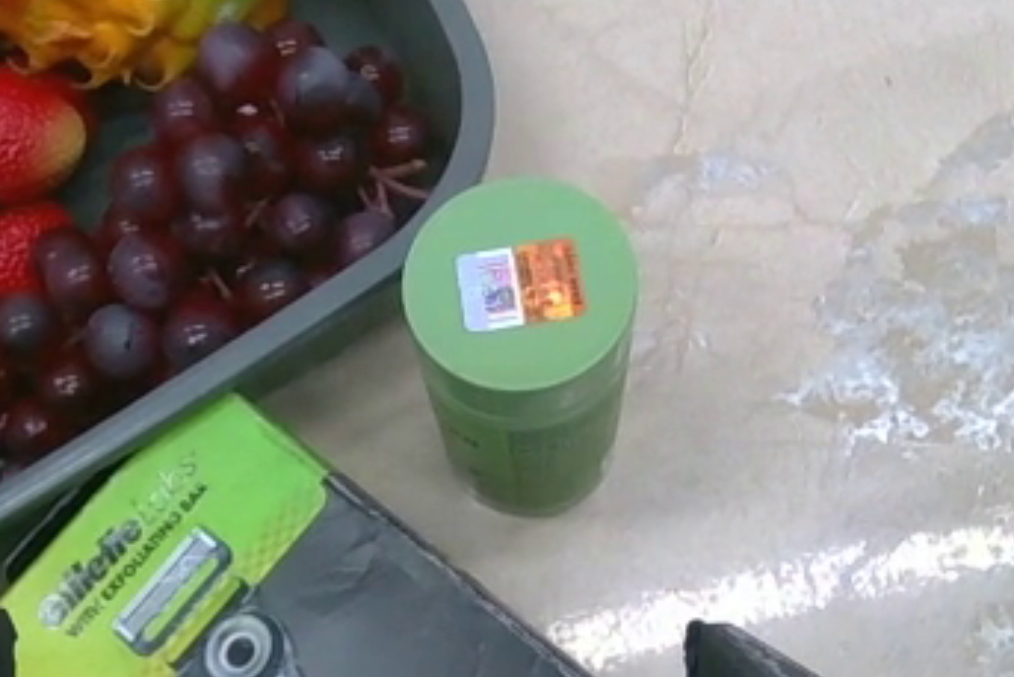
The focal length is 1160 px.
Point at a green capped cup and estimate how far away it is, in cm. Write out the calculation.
Position in the image: (524, 338)
Endpoints: (409, 327), (628, 362)
Size in the image = √((628 − 409)² + (362 − 327)²) = 222 px
Real size ≈ 4.7 cm
Distance from the camera = focal length × real size / size in the image = 1160 × 4.7 / 222 = 24.6 cm
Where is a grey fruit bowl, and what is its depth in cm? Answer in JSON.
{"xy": [403, 7], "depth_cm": 33.7}
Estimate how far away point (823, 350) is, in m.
0.337
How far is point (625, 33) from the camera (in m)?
0.377
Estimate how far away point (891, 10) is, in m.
0.367
